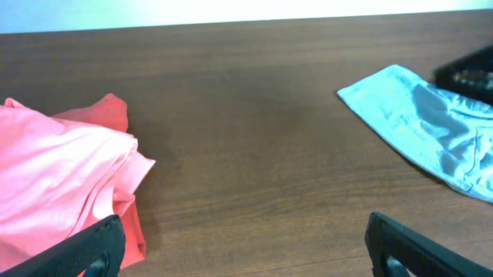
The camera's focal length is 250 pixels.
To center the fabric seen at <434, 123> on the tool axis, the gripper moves 305 millimeters to the right and 82 millimeters down.
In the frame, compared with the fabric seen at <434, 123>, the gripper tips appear lower.
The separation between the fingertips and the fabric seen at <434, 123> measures 438 millimeters.
